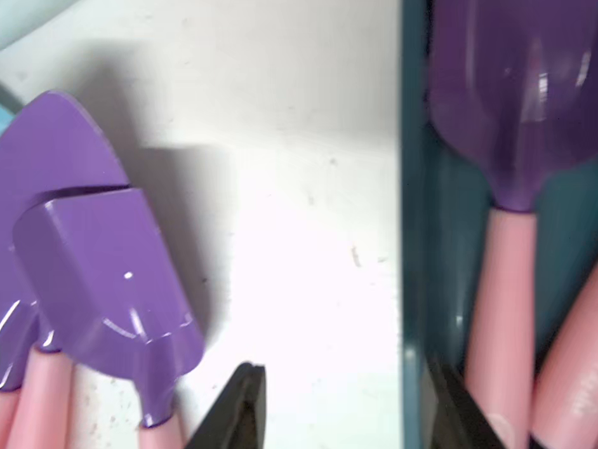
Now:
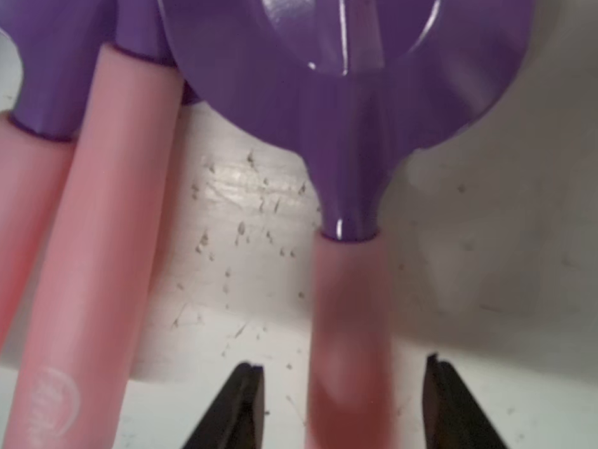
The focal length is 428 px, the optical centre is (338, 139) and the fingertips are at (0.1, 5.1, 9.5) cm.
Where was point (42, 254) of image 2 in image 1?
[8, 448]
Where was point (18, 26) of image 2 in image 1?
out of view
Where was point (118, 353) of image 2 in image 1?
out of view
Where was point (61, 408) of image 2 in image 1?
out of view
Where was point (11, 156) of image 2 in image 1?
out of view
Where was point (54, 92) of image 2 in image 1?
[12, 367]
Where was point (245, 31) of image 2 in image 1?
[98, 332]
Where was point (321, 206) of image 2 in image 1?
[140, 408]
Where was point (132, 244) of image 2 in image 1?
[49, 441]
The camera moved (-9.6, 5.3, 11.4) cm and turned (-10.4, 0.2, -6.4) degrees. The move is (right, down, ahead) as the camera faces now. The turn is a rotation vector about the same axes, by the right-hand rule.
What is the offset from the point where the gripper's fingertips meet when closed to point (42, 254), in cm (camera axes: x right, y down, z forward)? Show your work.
Match in image 1: (8, 448)
Lens distortion: small, but non-square pixels can throw off triangulation
Estimated depth ≈ 11.3 cm
Right of the camera ≈ -7.8 cm
Down from the camera ≈ 2.8 cm
Offset = (right, down, depth) − fingertips = (-7.8, 2.8, 11.3) − (0.1, 5.1, 9.5) = (-7.9, -2.3, 1.8) cm
Between the fingers? no
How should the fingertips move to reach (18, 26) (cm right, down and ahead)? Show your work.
Match in image 1: out of view, so can't triangulate
Estimated depth ≈ 9.0 cm
Right of the camera ≈ -6.8 cm
Down from the camera ≈ -2.2 cm
Offset = (right, down, depth) − fingertips = (-6.8, -2.2, 9.0) − (0.1, 5.1, 9.5) = (-6.9, -7.3, -0.5) cm
Between the fingers? no
